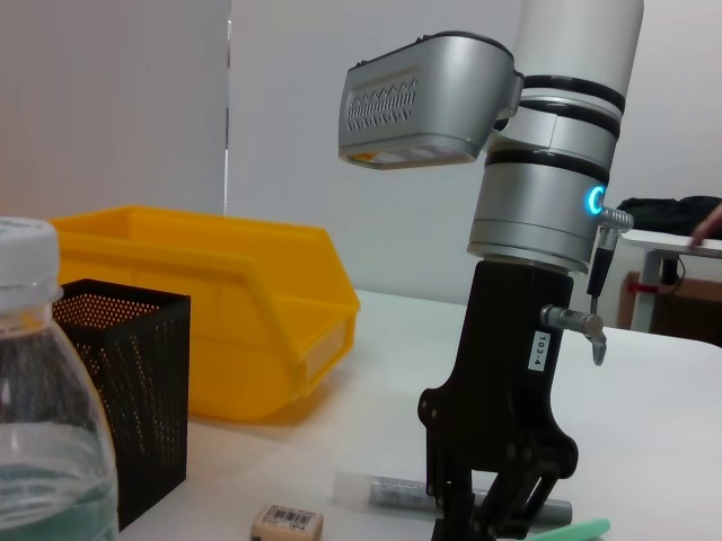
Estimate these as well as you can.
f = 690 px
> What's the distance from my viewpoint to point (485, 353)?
29.2 cm
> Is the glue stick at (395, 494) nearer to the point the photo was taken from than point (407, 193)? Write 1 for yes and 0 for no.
1
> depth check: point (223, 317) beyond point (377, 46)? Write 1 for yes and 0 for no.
0
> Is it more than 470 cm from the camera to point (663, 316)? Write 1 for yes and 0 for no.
0
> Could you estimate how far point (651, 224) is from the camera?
201.8 cm
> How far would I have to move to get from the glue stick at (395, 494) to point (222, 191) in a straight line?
58.8 cm
